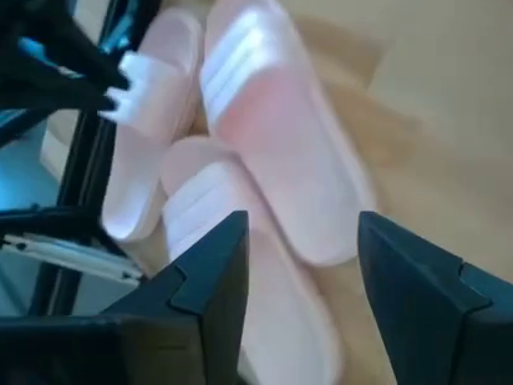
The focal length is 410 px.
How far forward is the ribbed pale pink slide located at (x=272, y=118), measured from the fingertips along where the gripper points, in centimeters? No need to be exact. 22
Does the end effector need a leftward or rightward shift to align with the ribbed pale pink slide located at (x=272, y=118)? left
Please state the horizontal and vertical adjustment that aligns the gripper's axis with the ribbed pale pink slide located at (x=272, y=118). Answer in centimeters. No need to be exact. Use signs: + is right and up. -1, -3
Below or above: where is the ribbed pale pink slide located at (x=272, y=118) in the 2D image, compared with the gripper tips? above
